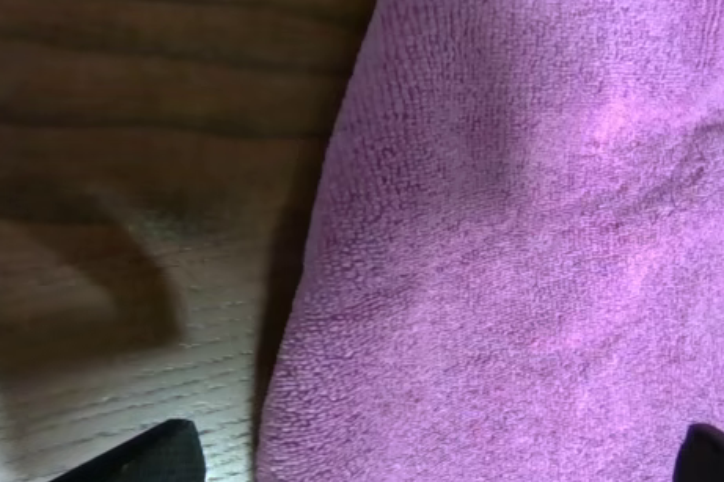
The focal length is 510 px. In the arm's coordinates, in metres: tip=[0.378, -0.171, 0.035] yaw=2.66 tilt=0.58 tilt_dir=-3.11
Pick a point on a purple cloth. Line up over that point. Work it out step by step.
Purple cloth: at (610, 146)
Where the gripper would land: (359, 381)
Offset right in the image ~ 0.081 m
Offset up in the image ~ 0.059 m
Image right, in the arm's axes = (cos(yaw), sin(yaw)) = (cos(2.66), sin(2.66)) = (-0.886, 0.463)
Image up, in the arm's axes = (-sin(yaw), cos(yaw)) = (-0.463, -0.886)
Move = offset right * image right + offset up * image up = 0.081 * (-0.886, 0.463) + 0.059 * (-0.463, -0.886) = (-0.099, -0.015) m
New position = tip + move = (0.378, -0.171) + (-0.099, -0.015) = (0.279, -0.186) m
Distance to move = sqrt((-0.099)**2 + (-0.015)**2) = 0.100 m
Already lined up (within 0.02 m)? 0.100 >= 0.02, so no
